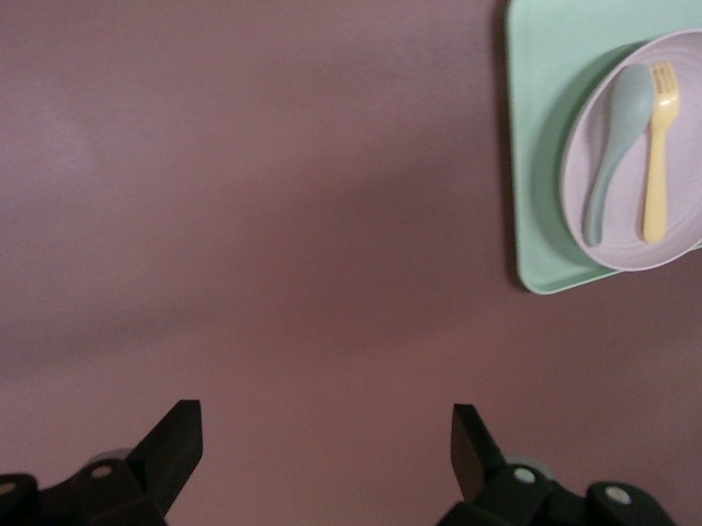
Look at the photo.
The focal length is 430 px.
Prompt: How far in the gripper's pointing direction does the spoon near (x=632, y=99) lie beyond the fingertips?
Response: Around 182 mm

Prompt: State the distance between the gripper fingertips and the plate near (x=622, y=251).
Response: Around 361 mm

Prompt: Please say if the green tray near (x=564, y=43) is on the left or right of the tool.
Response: Right

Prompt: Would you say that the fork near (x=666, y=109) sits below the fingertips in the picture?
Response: No

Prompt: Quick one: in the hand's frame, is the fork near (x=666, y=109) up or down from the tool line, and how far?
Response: Up: 176 mm

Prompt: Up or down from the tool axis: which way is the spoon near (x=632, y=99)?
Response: Up

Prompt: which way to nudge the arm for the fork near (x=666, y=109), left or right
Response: Right

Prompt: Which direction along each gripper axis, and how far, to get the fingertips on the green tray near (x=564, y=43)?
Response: Right: 172 mm, then up: 221 mm, then forward: 182 mm

